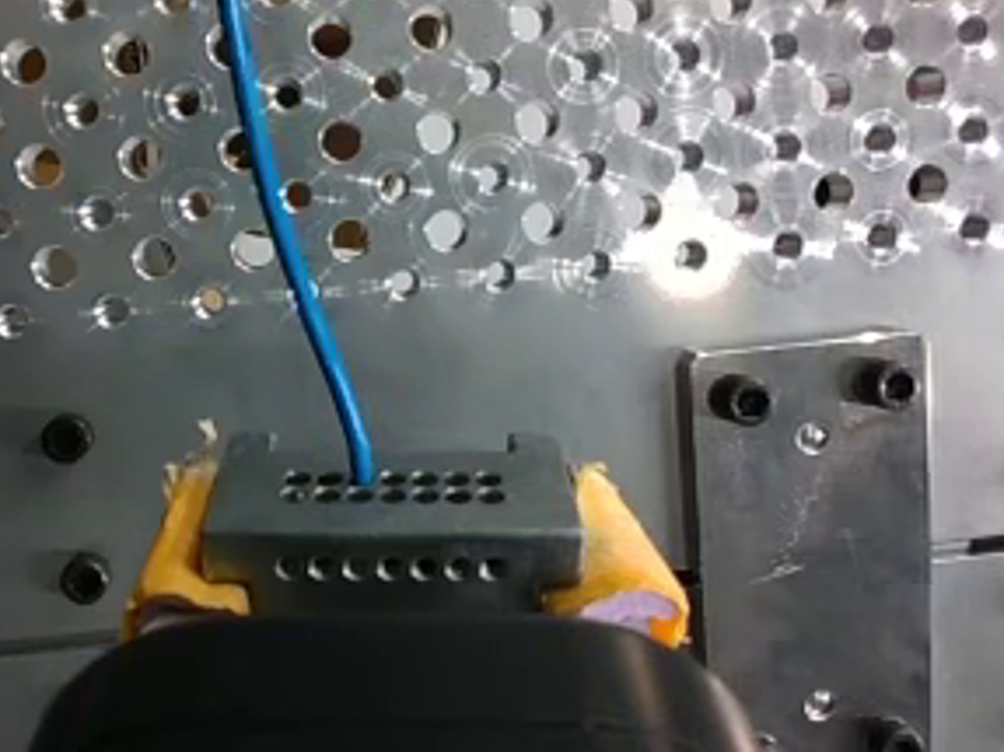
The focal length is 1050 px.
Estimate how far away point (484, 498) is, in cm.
11.7
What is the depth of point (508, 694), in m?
0.08
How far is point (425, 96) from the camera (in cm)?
21.1
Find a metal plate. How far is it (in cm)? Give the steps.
Pixel: (809, 480)
Endpoints: (696, 543), (923, 539)
Size in pixels = sqrt((923 - 696)**2 + (543 - 539)**2) = 227 px
True size ~ 4.9 cm
Distance = focal length * true size / size in pixels = 1050 * 4.9 / 227 = 22.7 cm
